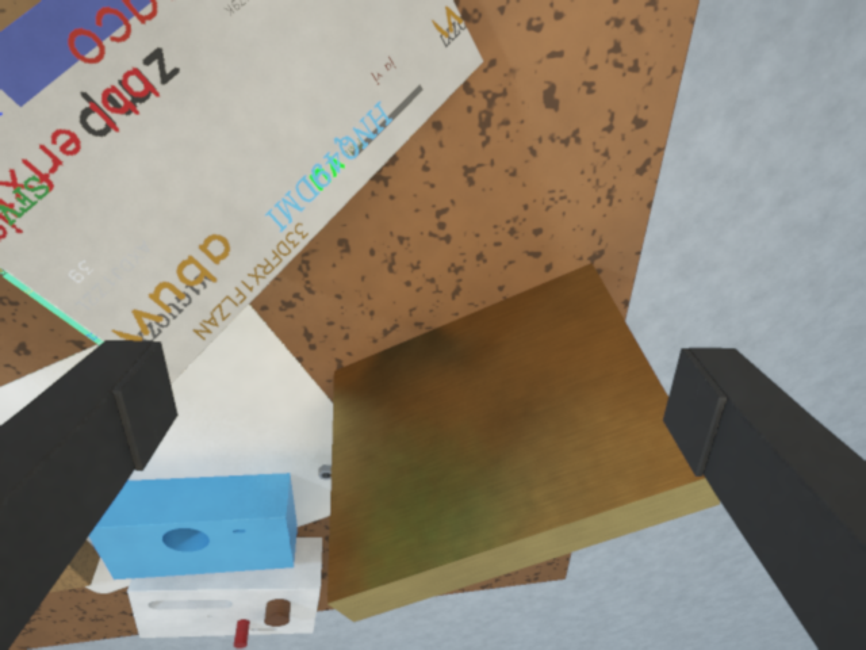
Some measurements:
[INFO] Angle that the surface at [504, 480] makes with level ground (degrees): 90
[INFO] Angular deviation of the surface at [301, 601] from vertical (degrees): 90
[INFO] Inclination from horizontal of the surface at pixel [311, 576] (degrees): 90
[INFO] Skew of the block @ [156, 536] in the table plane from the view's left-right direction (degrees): 4
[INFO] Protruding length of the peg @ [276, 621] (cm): 1.6
